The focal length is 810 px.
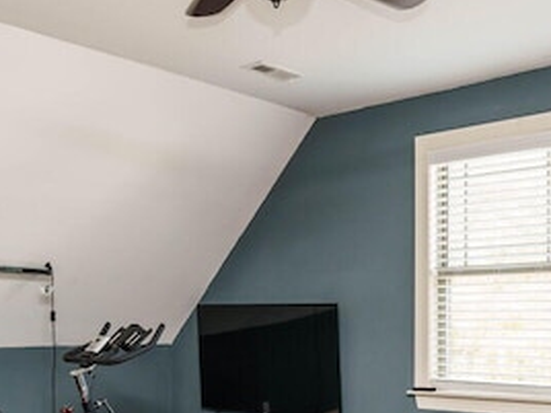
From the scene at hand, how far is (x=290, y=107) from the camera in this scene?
16.7 ft

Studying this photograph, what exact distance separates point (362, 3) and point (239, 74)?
3.89 ft

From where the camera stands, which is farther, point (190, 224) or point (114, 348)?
point (190, 224)

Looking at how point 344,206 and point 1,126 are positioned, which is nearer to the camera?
point 1,126

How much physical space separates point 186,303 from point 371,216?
171 cm

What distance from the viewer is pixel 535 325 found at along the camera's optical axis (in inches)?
162

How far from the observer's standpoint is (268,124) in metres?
5.11

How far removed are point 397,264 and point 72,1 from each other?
2289 millimetres

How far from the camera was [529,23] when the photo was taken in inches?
143

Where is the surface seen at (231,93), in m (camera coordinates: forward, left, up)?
(4.75, 0.24, 0.63)

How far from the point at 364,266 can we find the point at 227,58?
1.53m

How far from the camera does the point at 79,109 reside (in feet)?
14.0

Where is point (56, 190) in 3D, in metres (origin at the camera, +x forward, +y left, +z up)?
(4.57, 1.19, 0.08)

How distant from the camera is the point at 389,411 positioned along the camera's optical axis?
4632 mm

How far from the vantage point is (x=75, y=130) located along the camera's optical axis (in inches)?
171

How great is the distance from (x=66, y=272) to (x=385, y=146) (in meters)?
2.11

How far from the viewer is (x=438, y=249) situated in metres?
4.58

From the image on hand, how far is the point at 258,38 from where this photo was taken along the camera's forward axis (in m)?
3.87

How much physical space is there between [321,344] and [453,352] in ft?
2.91

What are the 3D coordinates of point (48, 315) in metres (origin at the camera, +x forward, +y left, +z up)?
(5.30, 1.47, -0.71)
